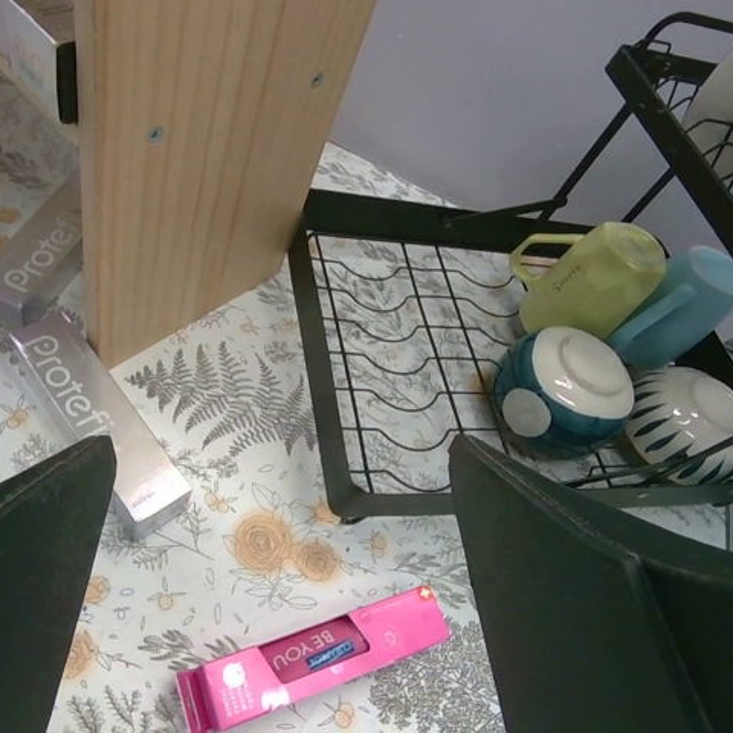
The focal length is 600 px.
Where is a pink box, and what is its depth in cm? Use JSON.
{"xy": [231, 691], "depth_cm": 33.9}
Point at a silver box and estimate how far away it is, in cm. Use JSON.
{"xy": [37, 263], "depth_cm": 46.0}
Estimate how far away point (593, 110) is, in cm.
58.1
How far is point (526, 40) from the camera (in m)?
0.561
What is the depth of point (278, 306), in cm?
54.5
